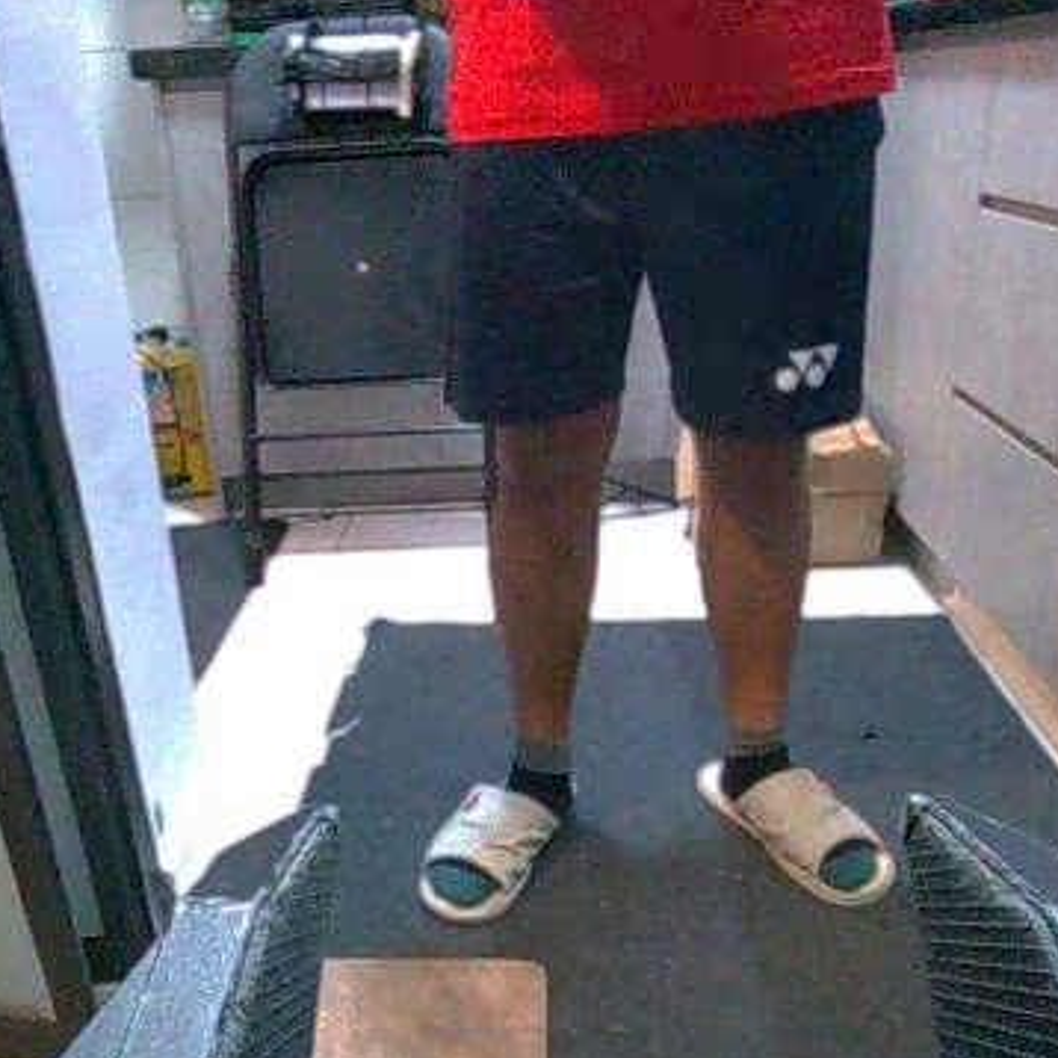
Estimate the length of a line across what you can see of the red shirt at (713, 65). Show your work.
Actual span ≈ 34.2 cm
Endpoints: (453, 65), (891, 65)
Span in pixels = 891 − 453 = 438 px
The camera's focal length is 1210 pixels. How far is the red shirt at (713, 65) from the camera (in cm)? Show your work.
Distance = focal length × actual span ÷ span in pixels = 1210 × 34.2 ÷ 438 = 94.5 cm
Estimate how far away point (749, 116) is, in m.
0.92
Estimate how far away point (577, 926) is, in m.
1.16
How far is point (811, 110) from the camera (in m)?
0.92
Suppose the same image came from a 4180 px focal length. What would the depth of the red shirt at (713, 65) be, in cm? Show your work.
Distance = focal length × actual span ÷ span in pixels = 4180 × 34.2 ÷ 438 = 326.4 cm
